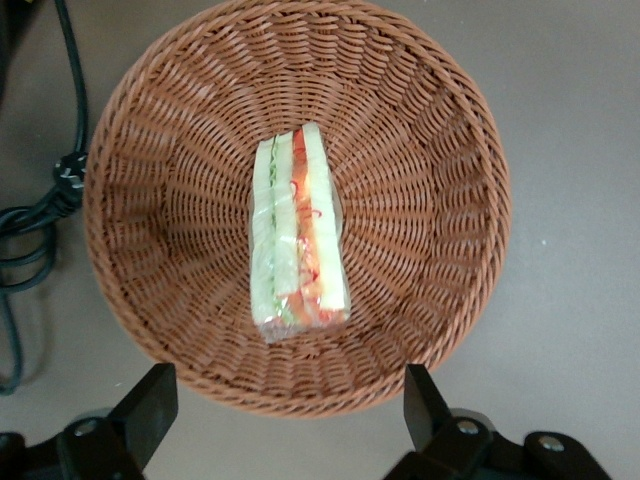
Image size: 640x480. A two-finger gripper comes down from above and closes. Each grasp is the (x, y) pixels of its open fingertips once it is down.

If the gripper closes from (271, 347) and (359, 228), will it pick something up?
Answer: Yes

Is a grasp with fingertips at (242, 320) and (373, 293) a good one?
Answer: Yes

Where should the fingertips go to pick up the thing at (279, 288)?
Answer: [[230, 264], [364, 251]]

